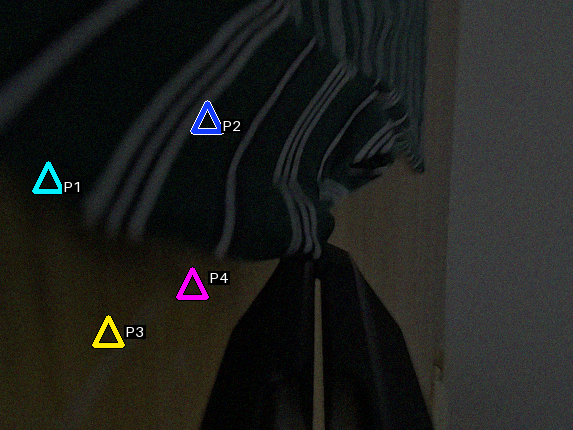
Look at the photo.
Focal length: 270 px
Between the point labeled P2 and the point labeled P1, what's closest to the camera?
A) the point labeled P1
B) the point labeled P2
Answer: A
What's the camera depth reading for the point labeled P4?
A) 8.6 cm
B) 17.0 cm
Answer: A
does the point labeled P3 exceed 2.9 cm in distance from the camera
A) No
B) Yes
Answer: B
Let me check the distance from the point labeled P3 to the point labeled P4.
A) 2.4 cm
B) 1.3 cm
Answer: A
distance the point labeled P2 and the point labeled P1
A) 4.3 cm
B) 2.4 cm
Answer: A
